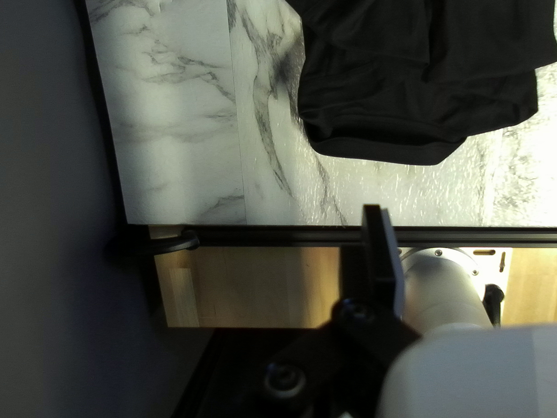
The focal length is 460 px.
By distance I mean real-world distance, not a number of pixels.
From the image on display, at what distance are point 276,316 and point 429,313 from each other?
0.855 feet

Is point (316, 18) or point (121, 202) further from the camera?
point (121, 202)

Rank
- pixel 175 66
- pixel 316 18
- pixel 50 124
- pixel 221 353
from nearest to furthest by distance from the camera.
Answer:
1. pixel 316 18
2. pixel 50 124
3. pixel 175 66
4. pixel 221 353

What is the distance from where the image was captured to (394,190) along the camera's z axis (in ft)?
1.83

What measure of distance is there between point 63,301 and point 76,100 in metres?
0.23

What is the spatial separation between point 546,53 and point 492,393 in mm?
506

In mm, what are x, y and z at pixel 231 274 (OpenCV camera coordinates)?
(-64, 90, 647)

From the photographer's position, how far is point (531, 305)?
59.0 cm

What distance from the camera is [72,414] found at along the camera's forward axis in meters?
0.54

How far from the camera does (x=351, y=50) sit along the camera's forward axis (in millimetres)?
483

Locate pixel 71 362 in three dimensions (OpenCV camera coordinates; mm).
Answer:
(-233, 174, 543)

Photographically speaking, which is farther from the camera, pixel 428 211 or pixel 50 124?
pixel 428 211

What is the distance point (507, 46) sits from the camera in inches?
18.22

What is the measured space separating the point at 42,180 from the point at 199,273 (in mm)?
233

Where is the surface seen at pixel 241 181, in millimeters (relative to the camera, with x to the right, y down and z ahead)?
(-45, -34, 586)

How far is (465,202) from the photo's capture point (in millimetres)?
551

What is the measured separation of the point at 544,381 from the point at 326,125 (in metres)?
0.45

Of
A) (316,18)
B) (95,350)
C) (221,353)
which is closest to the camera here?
(316,18)

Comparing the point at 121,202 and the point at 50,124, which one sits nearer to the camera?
the point at 50,124

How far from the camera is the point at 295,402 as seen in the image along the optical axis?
8.7cm

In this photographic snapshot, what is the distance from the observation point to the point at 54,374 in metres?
0.52

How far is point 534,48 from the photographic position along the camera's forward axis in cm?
46.1

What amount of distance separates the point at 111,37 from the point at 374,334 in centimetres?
54.4
